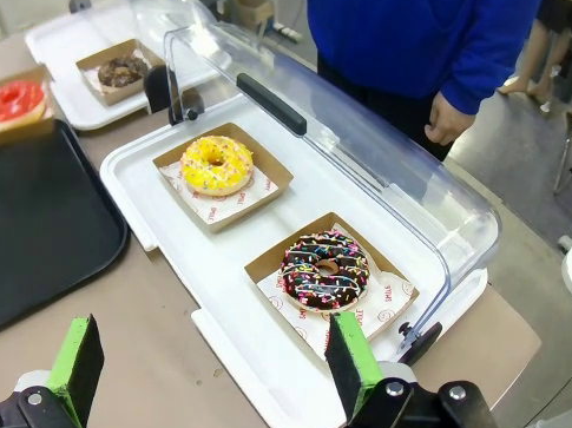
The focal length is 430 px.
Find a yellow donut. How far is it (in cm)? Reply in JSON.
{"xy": [218, 163], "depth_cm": 55.8}
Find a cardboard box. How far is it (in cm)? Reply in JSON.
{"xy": [273, 169], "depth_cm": 55.5}
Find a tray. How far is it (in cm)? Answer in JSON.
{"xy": [26, 218], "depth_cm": 54.5}
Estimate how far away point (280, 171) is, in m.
0.546
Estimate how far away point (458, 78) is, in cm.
56.2
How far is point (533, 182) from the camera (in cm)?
162.3
